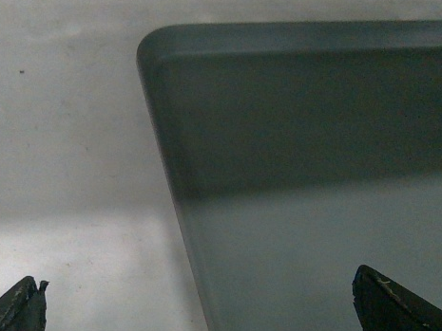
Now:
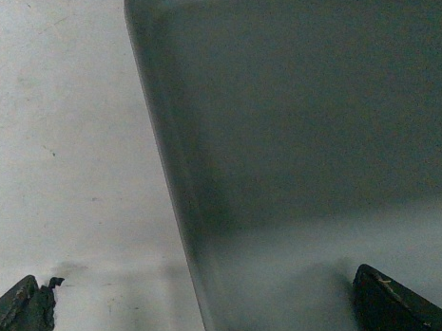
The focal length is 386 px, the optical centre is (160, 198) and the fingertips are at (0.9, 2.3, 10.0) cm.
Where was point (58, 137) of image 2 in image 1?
[90, 139]
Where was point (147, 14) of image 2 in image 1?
[151, 63]
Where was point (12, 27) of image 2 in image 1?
[57, 67]
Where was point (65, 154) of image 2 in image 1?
[94, 148]
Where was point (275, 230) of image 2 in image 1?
[232, 200]
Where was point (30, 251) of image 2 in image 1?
[71, 204]
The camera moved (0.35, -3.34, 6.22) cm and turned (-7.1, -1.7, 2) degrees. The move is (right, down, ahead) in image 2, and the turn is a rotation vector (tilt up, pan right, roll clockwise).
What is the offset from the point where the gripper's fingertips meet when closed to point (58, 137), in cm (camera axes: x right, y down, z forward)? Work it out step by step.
Match in image 1: (90, 139)
Lens distortion: small
Without the rotation = (90, 139) rotated by (7.1, 1.7, -2) degrees = (97, 92)
Parallax in y = 92 − 137 = -45 px
Pixels from centre = 92 − 198 = -106 px
Depth = (focal length × move down − pixels from centre × move ahead) / parallax = (386 × (-3.34) − (-106) × 6.22) / (-45) = (-1289.24 − (-659.32)) / (-45) = -629.92 / (-45) = 14.0 cm
Right of the camera = (x − centre x) × depth / focal length = (58 − 160) × 14.0 / 386 = -3.7 cm
Down from the camera = (y − centre y) × depth / focal length = (137 − 198) × 14.0 / 386 = -2.2 cm
Offset = (right, down, depth) − fingertips = (-3.7, -2.2, 14.0) − (0.9, 2.3, 10.0) = (-4.6, -4.5, 4.0) cm
Between the fingers? no
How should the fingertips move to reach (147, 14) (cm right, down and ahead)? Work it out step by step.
Match in image 1: (151, 63)
Lens distortion: small
Without the rotation = (151, 63) rotated by (7.1, 1.7, -2) degrees = (156, 7)
Parallax in x = 156 − 147 = 9 px, too small to triangulate
Depth ≈ 15.4 cm
Right of the camera = (x − centre x) × depth / focal length = (147 − 160) × 15.4 / 386 = -0.5 cm
Down from the camera = (y − centre y) × depth / focal length = (14 − 198) × 15.4 / 386 = -7.3 cm
Offset = (right, down, depth) − fingertips = (-0.5, -7.3, 15.4) − (0.9, 2.3, 10.0) = (-1.4, -9.6, 5.4) cm
Between the fingers? no
